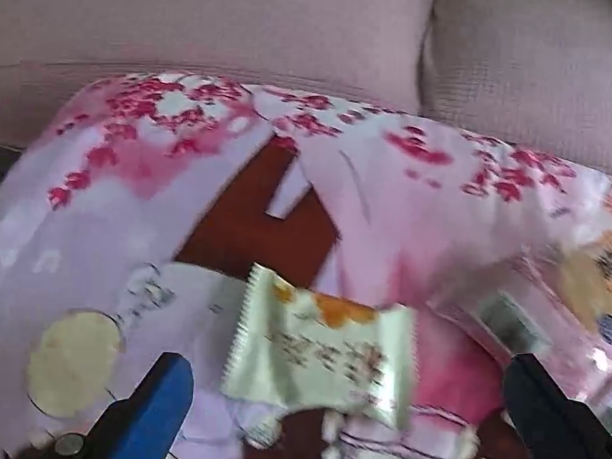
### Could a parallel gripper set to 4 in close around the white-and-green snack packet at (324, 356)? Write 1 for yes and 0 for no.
1

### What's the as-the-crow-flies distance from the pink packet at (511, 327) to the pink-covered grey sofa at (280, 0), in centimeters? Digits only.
43.0

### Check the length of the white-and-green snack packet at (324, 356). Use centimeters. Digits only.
8.9

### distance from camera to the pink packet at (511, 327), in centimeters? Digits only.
19.3

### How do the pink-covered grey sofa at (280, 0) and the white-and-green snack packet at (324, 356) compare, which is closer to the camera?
white-and-green snack packet

